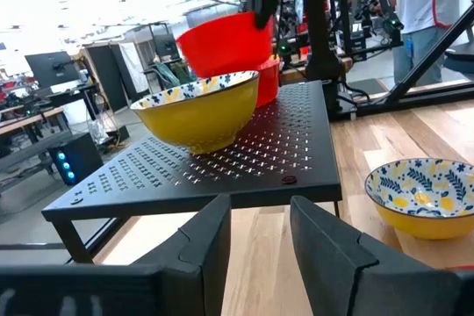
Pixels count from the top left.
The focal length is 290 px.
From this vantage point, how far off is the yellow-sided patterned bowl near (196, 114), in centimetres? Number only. 22.5
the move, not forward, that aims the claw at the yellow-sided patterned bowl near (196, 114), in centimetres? left: 4.5, up: 1.3
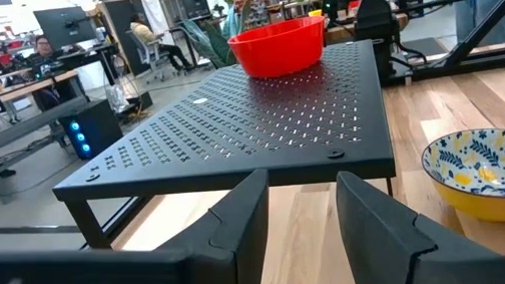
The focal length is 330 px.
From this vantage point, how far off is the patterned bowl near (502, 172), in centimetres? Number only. 33.8
